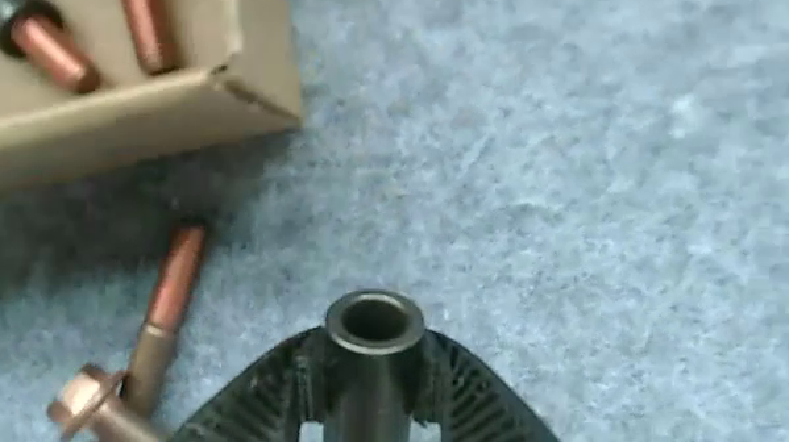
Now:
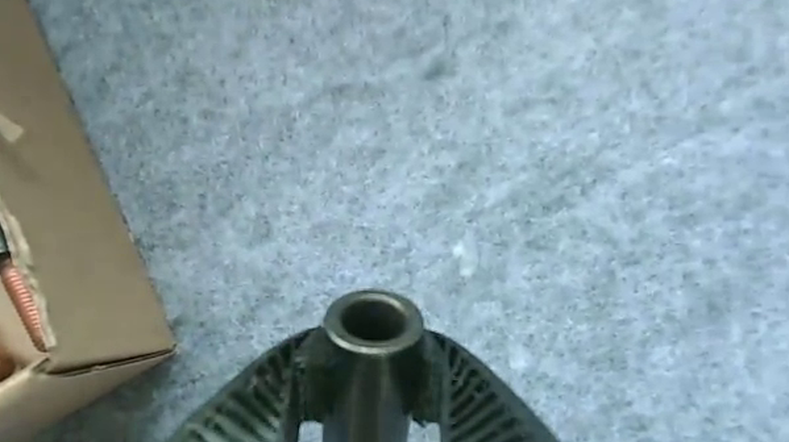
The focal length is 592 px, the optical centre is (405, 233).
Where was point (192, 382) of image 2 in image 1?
[312, 165]
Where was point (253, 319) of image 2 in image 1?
[406, 113]
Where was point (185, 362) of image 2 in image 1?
[309, 140]
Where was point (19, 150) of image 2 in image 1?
out of view
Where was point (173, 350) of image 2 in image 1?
[301, 121]
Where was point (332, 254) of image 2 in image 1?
[528, 67]
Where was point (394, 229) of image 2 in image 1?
[614, 59]
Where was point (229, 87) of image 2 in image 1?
out of view
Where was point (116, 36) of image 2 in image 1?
out of view
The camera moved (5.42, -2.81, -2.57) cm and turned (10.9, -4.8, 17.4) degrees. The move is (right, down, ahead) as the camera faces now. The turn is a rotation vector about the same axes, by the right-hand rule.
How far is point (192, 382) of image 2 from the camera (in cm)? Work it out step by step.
Match in image 1: (312, 165)
Lens distortion: small
Without the rotation = (312, 165) rotated by (-10.9, 4.8, -17.4) degrees = (363, 300)
Parallax in x = 363 − 192 = 171 px
Pixels from centre = 363 − 405 = -42 px
Depth = (focal length × move right − pixels from centre × move ahead) ÷ parallax = (592 × 5.42 − (-42) × (-2.57)) ÷ 171 = (3208.64 − 107.94) ÷ 171 = 3100.7 ÷ 171 = 18.1 cm
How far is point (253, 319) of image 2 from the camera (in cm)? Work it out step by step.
Match in image 1: (406, 113)
Lens distortion: small
Without the rotation = (406, 113) rotated by (-10.9, 4.8, -17.4) degrees = (436, 223)
Parallax in x = 436 − 253 = 183 px
Pixels from centre = 436 − 405 = 31 px
Depth = (focal length × move right − pixels from centre × move ahead) ÷ parallax = (592 × 5.42 − 31 × (-2.57)) ÷ 183 = (3208.64 − (-79.67)) ÷ 183 = 3288.31 ÷ 183 = 18.0 cm
